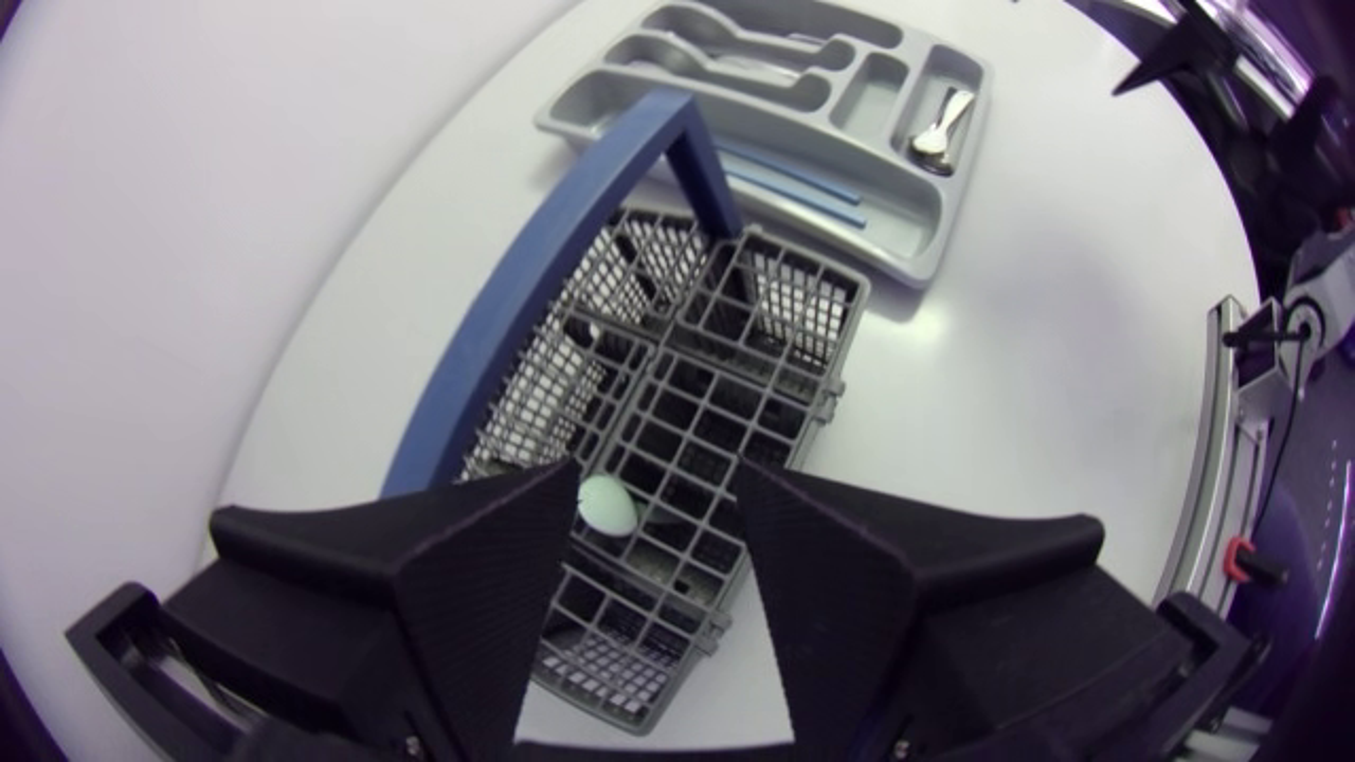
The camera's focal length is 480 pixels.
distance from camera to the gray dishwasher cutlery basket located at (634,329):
0.213 m
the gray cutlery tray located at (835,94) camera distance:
0.330 m
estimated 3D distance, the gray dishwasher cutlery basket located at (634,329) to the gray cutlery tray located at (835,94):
0.274 m
